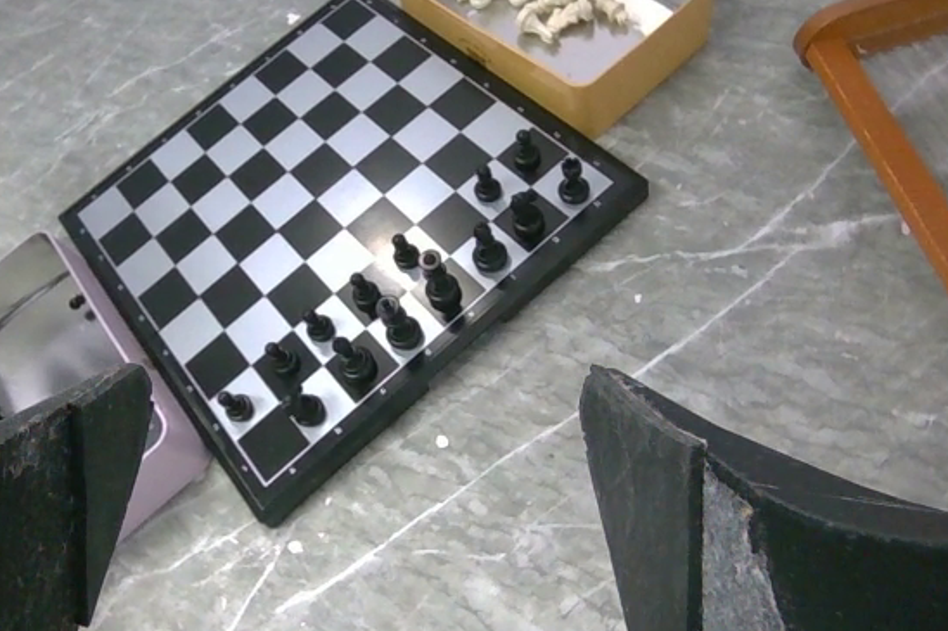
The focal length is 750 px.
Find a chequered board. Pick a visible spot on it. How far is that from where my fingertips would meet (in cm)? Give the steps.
Where the fingertips would meet: pixel (363, 385), depth ~ 14.9 cm
Chequered board: pixel (331, 151), depth ~ 49.0 cm
Forward = object depth - fingertip depth = 49.0 - 14.9 = 34.1 cm
Right of the fingertips ~ -3.4 cm
Down from the fingertips ~ -10.9 cm
Distance = sqrt(forward**2 + right**2 + down**2) = sqrt(34.1**2 + (-3.4)**2 + (-10.9)**2) = 36.0 cm
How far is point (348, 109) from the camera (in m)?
0.50
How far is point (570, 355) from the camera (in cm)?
40.2
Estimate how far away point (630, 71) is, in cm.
43.5
